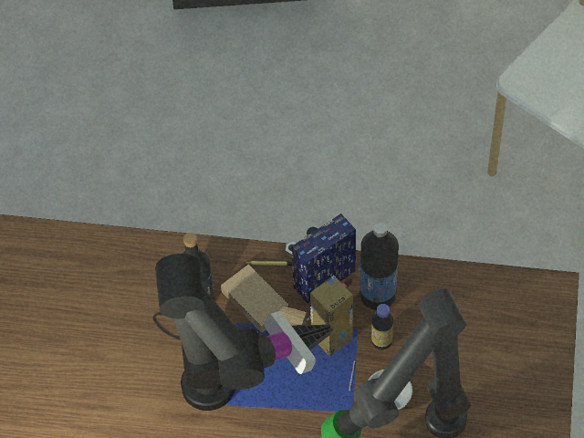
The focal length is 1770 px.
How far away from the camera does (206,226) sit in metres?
5.290

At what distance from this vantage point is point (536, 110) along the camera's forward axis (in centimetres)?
492.4

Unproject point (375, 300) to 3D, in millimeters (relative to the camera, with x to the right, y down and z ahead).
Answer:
(200, 196, 4231)

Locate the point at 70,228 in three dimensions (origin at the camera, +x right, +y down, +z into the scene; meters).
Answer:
(-0.553, 0.024, 4.413)

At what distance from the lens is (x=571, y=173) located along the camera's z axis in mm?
5356

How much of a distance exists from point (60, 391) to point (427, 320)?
101.1 centimetres

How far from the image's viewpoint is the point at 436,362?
379.9cm

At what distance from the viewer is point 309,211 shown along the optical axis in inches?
209.04

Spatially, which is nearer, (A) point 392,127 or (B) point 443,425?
(B) point 443,425

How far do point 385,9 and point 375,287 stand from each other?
174.4cm

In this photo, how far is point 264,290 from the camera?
4265 mm

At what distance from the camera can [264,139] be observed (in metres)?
5.450

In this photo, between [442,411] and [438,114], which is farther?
[438,114]

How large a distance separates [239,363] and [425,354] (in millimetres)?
414

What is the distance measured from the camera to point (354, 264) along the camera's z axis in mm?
4293

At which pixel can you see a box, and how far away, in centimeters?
(253, 297), 425.6 centimeters

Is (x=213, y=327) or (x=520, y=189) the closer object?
(x=213, y=327)

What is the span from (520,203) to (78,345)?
64.67 inches
